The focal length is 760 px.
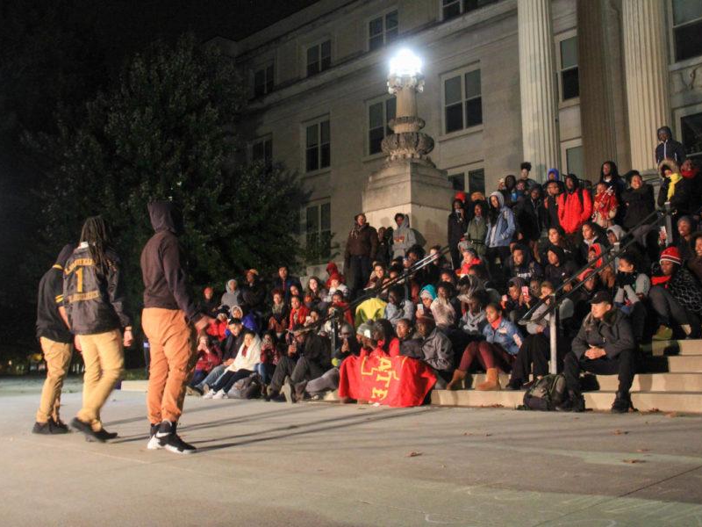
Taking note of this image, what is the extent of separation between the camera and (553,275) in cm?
1182

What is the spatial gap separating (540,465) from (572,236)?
30.4 feet

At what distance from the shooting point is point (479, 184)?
26847mm

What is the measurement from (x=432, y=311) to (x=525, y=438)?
5.69m

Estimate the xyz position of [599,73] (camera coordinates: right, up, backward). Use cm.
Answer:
(740, 565, -2244)

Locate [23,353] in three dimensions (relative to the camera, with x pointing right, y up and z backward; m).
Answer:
(-20.40, -5.60, -47.61)

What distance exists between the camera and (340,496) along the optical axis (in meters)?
4.40

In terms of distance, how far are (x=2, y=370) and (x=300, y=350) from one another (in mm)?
70939

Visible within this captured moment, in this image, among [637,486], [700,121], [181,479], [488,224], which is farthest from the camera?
[700,121]

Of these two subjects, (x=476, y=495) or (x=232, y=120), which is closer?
(x=476, y=495)

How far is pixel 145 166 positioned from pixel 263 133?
11.2 m

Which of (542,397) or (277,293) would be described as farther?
(277,293)

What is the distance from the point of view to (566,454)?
18.2 ft

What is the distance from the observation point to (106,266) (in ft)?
23.6

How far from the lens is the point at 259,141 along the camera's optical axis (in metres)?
35.5

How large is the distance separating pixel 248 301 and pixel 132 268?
7.81 metres

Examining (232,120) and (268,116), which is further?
(268,116)

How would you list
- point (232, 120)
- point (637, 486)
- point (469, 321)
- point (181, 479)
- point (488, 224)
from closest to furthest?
point (637, 486), point (181, 479), point (469, 321), point (488, 224), point (232, 120)

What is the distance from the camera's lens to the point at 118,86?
90.8 feet

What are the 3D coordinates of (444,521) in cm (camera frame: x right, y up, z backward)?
(46, -127, -373)

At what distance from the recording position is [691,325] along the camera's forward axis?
31.9 feet

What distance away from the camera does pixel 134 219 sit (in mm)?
23855

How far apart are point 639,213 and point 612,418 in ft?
20.4
